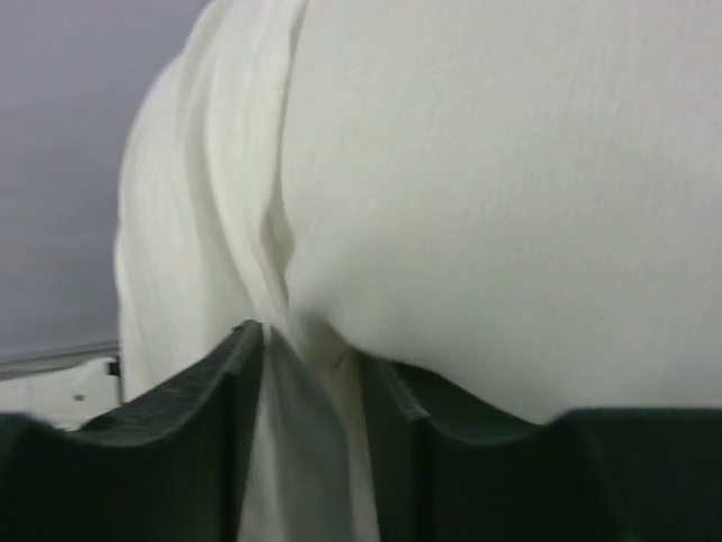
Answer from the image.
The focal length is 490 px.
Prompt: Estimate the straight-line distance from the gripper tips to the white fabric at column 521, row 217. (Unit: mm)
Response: about 69 mm

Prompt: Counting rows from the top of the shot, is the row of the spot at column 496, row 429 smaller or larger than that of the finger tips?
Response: larger

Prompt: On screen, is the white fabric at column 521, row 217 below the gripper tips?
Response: no

